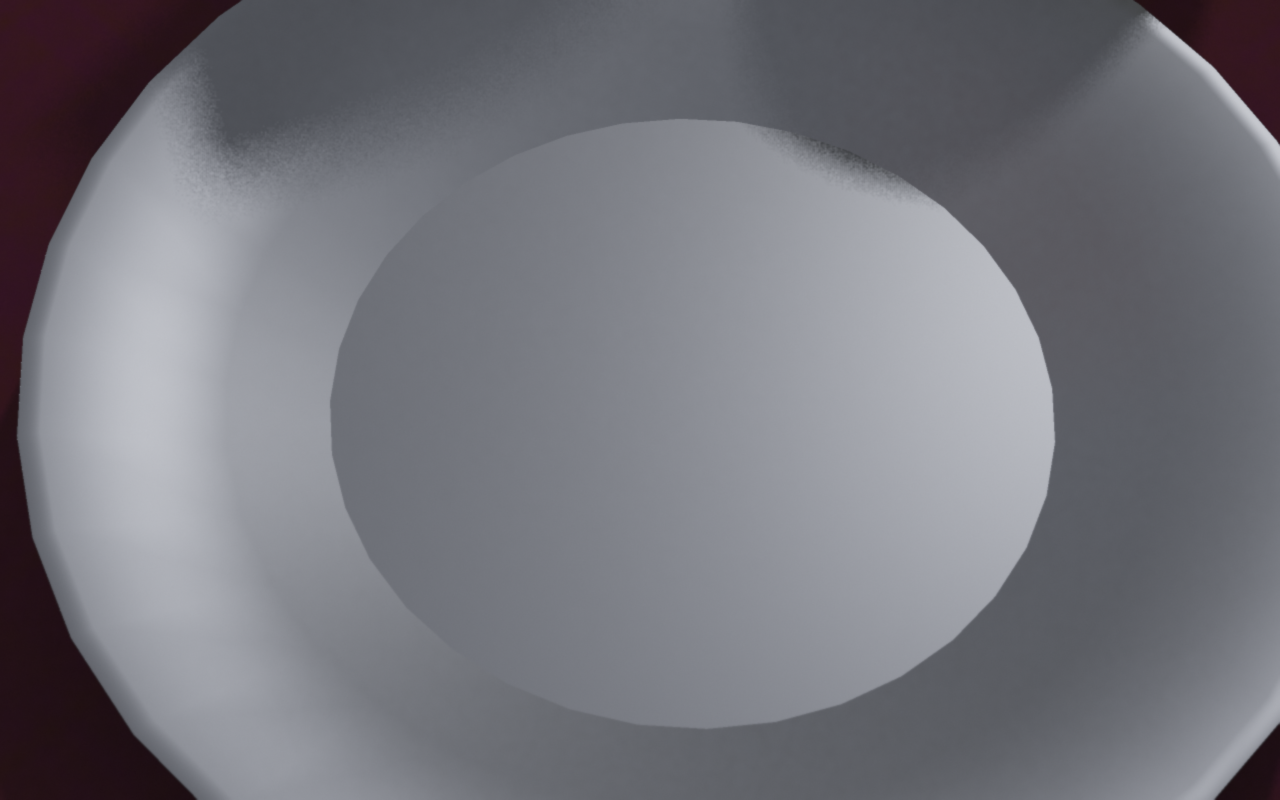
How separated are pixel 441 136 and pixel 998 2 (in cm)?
9.0

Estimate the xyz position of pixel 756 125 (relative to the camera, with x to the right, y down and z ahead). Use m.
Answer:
(0.018, -0.043, 0.328)

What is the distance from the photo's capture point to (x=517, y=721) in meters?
0.27

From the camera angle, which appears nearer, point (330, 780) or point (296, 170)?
point (330, 780)

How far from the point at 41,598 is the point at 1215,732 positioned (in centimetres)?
15.7

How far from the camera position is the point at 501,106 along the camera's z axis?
32.6 centimetres

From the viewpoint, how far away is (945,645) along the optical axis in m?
0.28

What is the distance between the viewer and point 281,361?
299 millimetres

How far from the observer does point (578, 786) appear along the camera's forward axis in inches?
10.29

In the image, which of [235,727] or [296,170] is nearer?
[235,727]

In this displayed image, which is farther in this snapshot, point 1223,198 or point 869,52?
point 869,52

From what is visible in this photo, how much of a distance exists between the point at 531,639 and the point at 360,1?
10.8 cm

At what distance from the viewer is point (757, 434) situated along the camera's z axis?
29.6cm

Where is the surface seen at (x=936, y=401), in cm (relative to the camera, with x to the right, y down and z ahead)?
(4.3, 0.0, 30.0)

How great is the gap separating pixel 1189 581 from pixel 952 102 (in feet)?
0.29

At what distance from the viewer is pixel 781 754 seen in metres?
0.27

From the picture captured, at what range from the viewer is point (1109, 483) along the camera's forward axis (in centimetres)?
28.8

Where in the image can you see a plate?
(671, 404)
